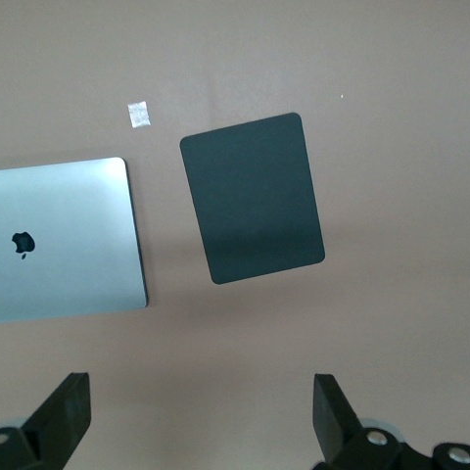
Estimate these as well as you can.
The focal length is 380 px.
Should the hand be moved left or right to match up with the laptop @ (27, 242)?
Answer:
My answer: left.
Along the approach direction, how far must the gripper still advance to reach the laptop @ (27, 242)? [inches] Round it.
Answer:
Close to 14 in.
